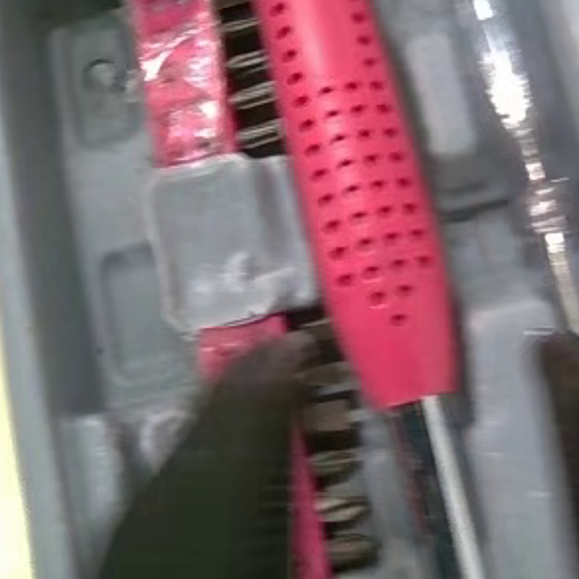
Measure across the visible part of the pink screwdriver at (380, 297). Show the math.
True size ≈ 2.2 cm
Endpoints: (327, 312), (445, 281)
Apparent size = √((445 − 327)² + (312 − 281)²) = 122 px
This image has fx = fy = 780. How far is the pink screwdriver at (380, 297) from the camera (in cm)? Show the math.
Distance from the camera = focal length × true size / apparent size = 780 × 2.2 / 122 = 14.1 cm
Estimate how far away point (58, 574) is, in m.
0.14
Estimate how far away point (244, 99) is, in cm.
14.8
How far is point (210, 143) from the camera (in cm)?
14.7
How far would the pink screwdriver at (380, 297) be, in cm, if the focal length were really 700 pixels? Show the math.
Distance from the camera = focal length × true size / apparent size = 700 × 2.2 / 122 = 12.6 cm
